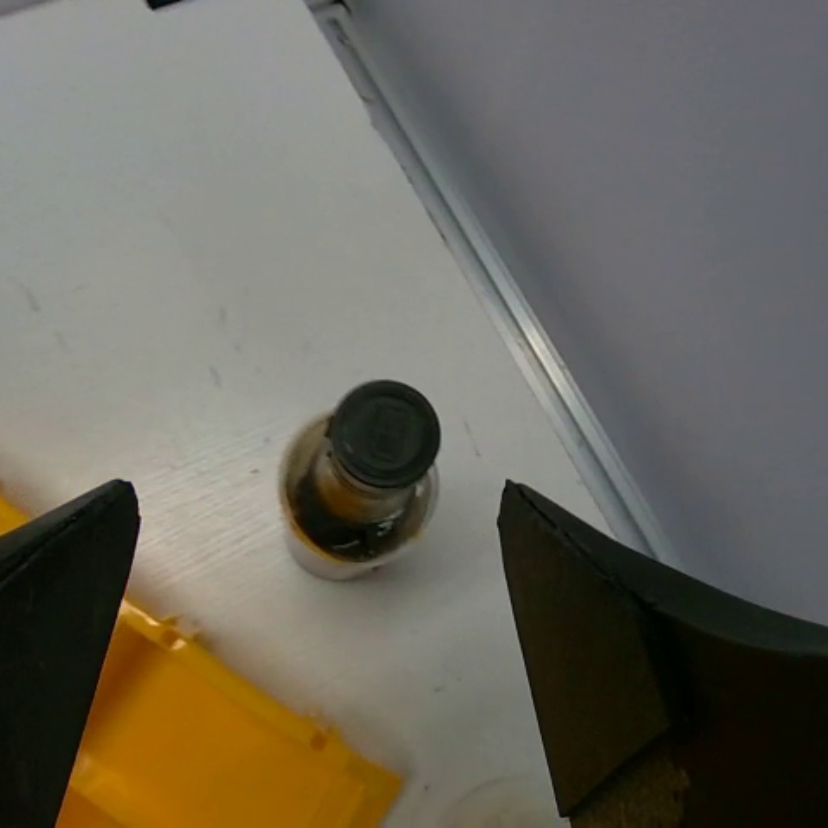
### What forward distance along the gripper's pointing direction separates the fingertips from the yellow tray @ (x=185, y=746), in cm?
approximately 1.7cm

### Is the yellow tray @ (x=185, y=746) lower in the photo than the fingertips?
yes

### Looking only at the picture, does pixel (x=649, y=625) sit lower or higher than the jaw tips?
lower

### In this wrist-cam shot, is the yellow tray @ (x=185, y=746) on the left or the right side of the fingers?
left

